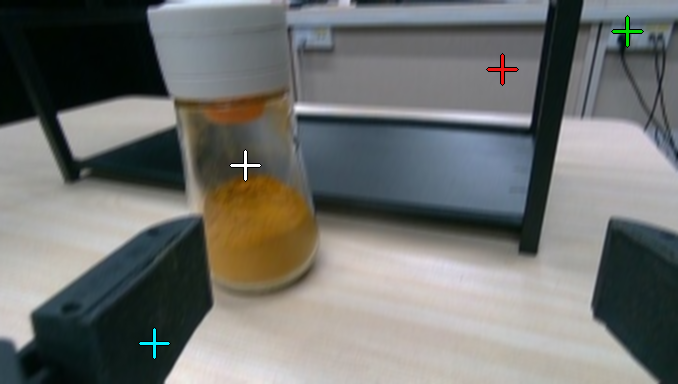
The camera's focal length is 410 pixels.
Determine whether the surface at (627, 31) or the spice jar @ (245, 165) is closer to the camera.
spice jar @ (245, 165)
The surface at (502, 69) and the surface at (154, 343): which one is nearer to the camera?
surface at (154, 343)
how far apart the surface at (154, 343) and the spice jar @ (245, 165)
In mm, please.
170
